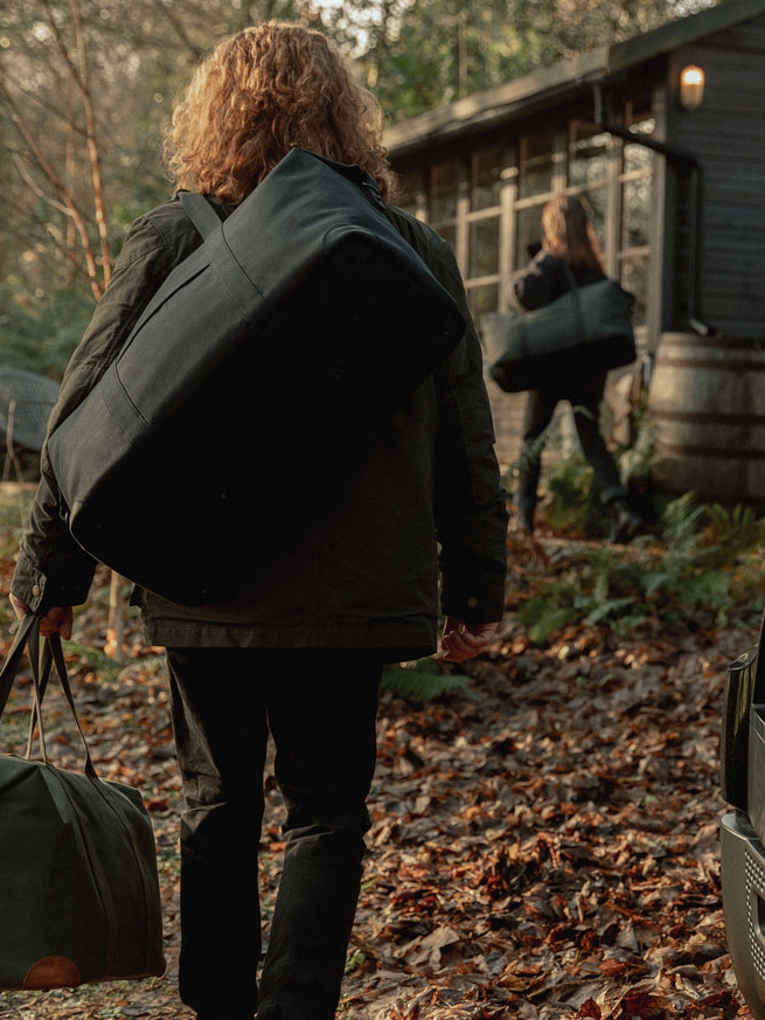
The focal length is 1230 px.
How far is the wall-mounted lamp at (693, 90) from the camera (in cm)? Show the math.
Edge pixels: (691, 64), (691, 110)
Actual size ≈ 39.2 cm
Size in pixels = 110 - 64 = 46 px
Depth = focal length × actual size / size in pixels = 1230 × 39.2 / 46 = 1048.2 cm
